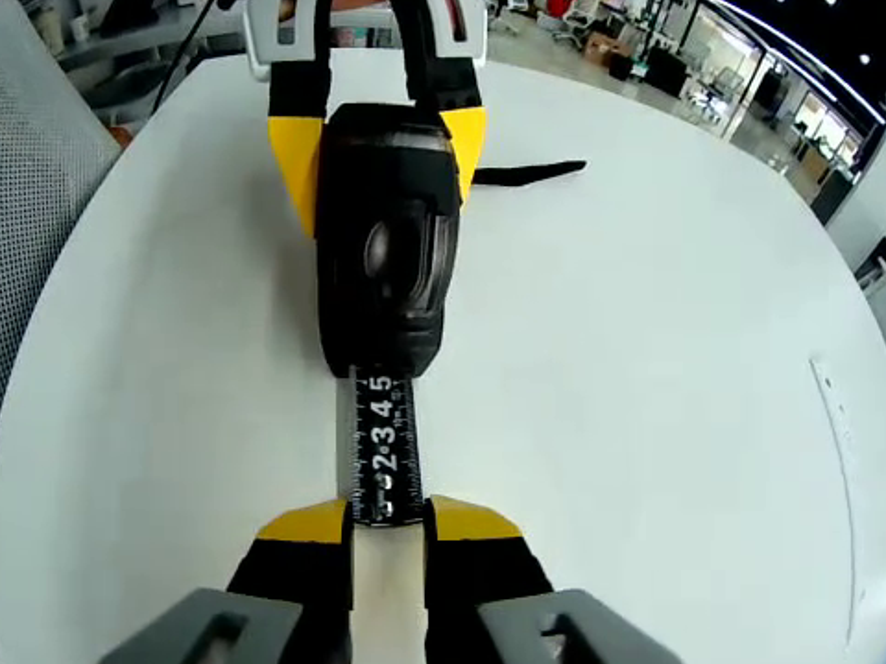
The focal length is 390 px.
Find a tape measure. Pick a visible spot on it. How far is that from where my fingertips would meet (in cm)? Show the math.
Where the fingertips would meet: pixel (405, 495), depth ≈ 12.5 cm
Tape measure: pixel (388, 480), depth ≈ 11.8 cm
Ahead = object depth - fingertip depth = 11.8 - 12.5 = -0.7 cm
Right of the fingertips ≈ -0.6 cm
Down from the fingertips ≈ -0.9 cm
Straight-line distance = sqrt(ahead^2 + right^2 + down^2) = sqrt((-0.7)^2 + (-0.6)^2 + (-0.9)^2) = 1.3 cm
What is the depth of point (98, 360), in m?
0.14
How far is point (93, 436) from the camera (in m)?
0.12
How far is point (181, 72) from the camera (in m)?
1.11
